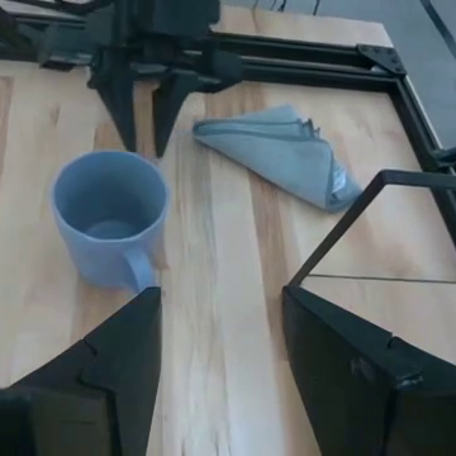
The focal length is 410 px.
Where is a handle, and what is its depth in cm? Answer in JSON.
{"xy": [137, 274], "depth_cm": 30.4}
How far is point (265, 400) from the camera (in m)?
0.34
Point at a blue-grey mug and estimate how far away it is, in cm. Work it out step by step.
Pixel: (109, 190)
Endpoints: (95, 284), (118, 152)
Span in pixels = √((118 − 95)² + (284 − 152)²) = 134 px
Physical span ≈ 11.4 cm
Distance = focal length × physical span / span in pixels = 410 × 11.4 / 134 = 34.9 cm
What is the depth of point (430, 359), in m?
0.07
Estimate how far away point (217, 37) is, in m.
0.58
